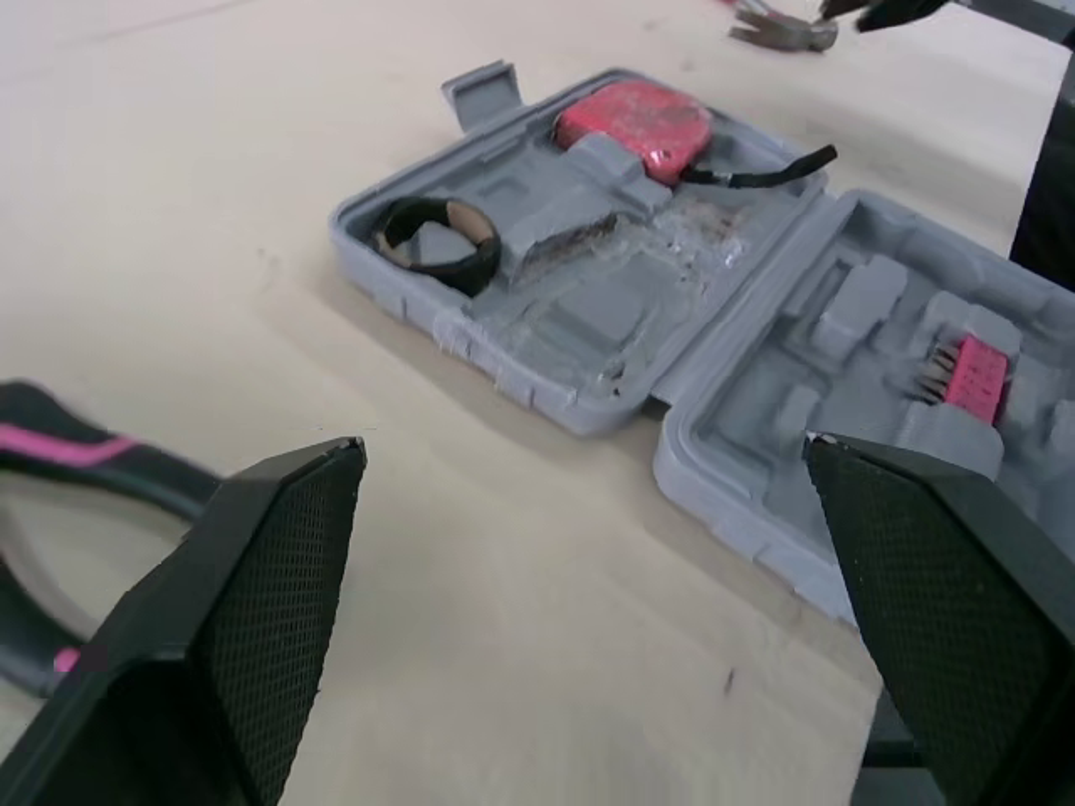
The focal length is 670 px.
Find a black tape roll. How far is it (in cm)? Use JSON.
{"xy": [467, 276], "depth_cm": 22.1}
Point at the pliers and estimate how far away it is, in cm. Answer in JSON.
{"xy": [46, 444], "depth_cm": 16.3}
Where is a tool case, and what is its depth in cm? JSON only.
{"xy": [781, 311], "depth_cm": 23.5}
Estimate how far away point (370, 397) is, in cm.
20.5
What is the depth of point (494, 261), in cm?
22.9
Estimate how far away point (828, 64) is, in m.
0.442
